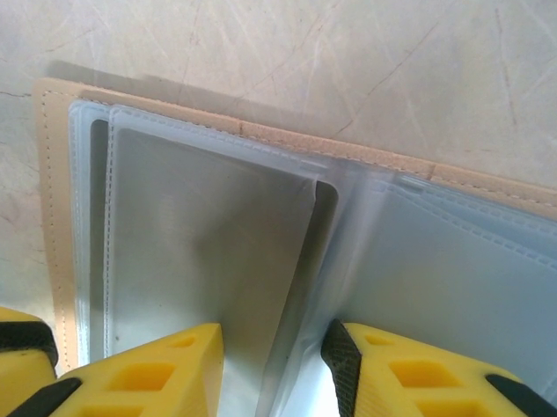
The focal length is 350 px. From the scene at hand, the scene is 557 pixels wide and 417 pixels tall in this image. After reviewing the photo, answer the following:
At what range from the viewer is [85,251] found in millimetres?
105

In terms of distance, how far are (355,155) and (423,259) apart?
2.8cm

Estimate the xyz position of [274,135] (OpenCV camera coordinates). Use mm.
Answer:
(-1, -17, 82)

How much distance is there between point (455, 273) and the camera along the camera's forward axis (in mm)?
77

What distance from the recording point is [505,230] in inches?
2.85

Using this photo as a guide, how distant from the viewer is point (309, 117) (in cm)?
7.9

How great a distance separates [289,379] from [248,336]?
0.056 ft

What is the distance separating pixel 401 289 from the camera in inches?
3.24

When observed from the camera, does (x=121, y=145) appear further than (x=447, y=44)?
Yes

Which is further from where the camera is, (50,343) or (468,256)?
(50,343)

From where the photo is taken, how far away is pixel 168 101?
87 millimetres

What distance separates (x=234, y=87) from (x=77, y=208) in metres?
0.060

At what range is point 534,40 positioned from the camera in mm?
64

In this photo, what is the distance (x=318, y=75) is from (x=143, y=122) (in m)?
0.045

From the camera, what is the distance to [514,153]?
71mm

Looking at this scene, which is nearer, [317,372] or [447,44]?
[447,44]

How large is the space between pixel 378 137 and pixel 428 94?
0.51 inches

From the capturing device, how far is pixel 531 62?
0.215 ft

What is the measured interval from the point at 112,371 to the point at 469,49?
0.093m

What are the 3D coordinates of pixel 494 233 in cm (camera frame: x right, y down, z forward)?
(4.6, 0.5, 7.3)

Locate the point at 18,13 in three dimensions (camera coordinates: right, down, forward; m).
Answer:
(-0.070, -0.052, 0.091)
